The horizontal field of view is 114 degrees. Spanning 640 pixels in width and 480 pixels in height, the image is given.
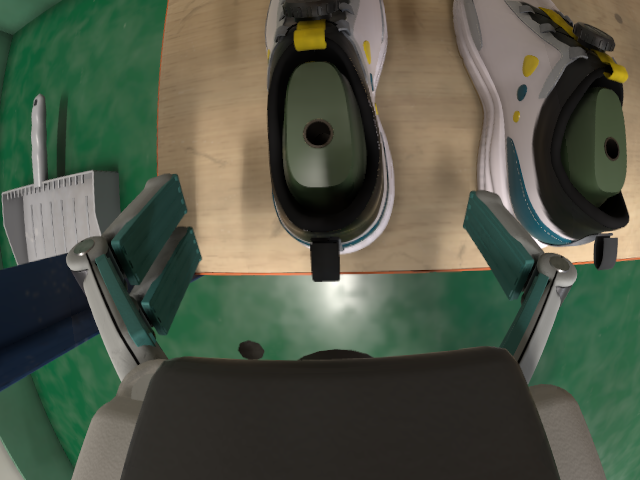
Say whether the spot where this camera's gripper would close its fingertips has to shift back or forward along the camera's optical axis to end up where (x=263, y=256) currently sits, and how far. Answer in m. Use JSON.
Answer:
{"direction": "forward", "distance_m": 0.104}

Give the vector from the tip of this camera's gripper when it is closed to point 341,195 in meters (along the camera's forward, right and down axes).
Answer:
(0.003, 0.006, -0.007)

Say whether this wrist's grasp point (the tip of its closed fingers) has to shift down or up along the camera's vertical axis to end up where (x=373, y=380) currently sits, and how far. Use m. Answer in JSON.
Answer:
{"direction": "down", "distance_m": 0.022}

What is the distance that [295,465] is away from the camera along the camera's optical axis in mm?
16

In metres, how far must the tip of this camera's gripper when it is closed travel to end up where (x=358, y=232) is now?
0.02

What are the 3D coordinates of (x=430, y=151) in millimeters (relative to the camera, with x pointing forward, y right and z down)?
(213, 78, -63)

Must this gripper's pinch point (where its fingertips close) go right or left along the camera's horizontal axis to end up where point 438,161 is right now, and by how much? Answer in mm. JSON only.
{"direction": "right", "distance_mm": 80}

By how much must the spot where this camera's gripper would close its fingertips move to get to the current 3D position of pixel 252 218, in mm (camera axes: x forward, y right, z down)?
(101, -53, -4)

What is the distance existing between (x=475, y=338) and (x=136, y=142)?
46.6 centimetres

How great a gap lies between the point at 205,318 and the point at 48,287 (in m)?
0.24

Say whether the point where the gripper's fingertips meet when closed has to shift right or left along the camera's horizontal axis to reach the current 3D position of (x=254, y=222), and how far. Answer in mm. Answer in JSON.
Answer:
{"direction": "left", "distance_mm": 52}

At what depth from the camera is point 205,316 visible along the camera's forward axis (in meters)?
0.36

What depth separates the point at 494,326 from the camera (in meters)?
0.32

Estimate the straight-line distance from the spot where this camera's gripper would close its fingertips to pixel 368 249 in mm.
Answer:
101

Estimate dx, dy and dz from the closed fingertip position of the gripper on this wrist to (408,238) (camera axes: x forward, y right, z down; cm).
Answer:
(9.1, 5.9, 1.1)

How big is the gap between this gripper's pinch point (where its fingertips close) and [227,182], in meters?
0.13

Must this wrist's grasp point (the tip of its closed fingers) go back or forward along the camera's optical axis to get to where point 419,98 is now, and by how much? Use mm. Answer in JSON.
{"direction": "forward", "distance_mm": 76}

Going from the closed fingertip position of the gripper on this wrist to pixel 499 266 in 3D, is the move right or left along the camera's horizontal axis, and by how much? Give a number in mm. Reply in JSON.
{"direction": "right", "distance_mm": 61}

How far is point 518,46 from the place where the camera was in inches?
5.36

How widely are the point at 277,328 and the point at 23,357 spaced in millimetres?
277
